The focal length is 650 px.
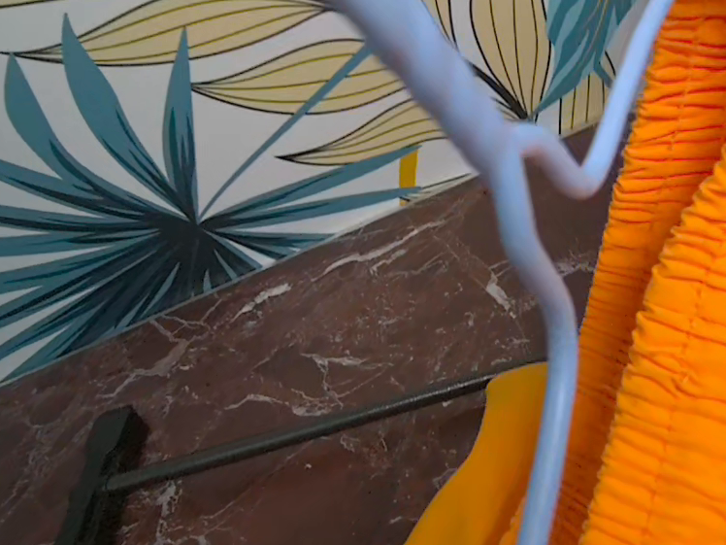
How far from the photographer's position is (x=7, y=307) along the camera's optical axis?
2.119 feet

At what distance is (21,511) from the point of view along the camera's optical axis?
0.533 metres

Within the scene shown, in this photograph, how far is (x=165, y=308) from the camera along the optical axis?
68.5 centimetres

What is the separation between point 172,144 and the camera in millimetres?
601

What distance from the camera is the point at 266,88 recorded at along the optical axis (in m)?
0.595

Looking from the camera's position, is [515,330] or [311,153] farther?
[311,153]

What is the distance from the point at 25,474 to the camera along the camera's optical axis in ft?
1.831

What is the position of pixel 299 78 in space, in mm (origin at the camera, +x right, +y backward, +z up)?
(-53, -596, 164)

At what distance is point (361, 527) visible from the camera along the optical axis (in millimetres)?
422

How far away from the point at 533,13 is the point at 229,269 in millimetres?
383

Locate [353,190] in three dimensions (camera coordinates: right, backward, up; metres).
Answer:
(-0.005, -0.666, 0.078)

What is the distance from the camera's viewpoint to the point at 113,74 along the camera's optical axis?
56.2 centimetres

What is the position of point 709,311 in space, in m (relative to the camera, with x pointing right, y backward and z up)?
(0.084, -0.145, -0.009)

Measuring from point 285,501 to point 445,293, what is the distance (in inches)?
7.51

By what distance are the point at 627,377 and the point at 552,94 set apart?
0.571 metres

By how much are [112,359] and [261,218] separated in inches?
6.72

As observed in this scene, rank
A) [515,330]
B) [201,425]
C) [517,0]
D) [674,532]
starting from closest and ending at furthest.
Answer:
[674,532] < [515,330] < [201,425] < [517,0]

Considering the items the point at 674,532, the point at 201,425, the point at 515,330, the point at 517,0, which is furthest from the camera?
the point at 517,0

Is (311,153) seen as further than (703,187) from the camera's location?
Yes

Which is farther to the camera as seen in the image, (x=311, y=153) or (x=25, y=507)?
(x=311, y=153)

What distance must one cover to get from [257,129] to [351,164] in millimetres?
95

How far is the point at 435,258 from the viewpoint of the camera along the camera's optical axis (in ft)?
1.896

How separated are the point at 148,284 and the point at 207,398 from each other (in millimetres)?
163
